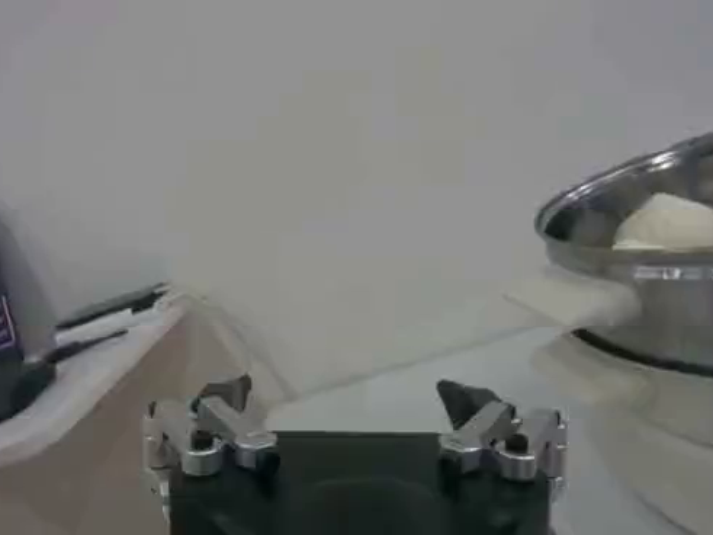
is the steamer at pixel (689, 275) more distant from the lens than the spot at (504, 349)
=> no
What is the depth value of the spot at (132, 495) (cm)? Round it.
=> The spot at (132, 495) sits about 80 cm away.
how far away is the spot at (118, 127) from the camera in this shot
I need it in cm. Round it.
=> Around 67 cm.
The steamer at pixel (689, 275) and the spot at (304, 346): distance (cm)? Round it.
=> Around 55 cm.
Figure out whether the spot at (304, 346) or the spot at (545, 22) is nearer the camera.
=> The spot at (545, 22) is the nearer one.
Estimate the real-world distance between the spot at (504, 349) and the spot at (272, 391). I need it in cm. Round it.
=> About 36 cm.
